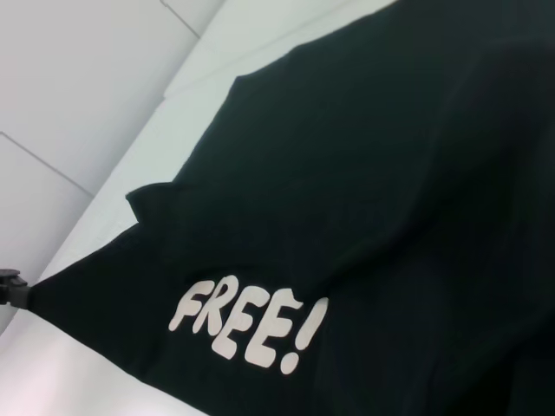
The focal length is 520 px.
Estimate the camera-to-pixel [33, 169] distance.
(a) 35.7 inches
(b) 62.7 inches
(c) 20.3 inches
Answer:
a
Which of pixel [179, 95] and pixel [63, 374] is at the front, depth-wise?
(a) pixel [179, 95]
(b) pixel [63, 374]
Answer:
b
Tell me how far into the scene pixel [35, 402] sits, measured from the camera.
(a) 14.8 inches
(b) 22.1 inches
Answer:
b
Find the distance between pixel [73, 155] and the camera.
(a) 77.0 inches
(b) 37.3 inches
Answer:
b
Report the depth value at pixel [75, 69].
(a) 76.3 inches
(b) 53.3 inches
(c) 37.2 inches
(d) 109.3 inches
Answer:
c
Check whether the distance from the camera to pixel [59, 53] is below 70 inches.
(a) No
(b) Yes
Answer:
b
